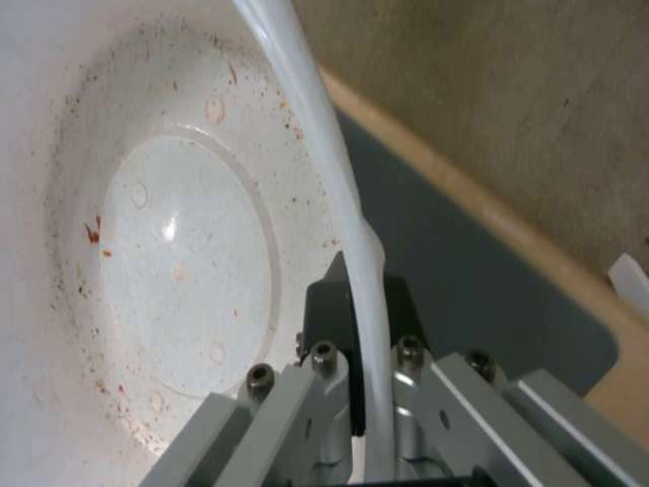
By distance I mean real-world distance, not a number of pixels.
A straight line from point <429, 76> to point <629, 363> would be 81.4 centimetres long.
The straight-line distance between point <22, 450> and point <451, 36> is 99.2 centimetres.
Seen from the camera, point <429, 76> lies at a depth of 91.7 centimetres.
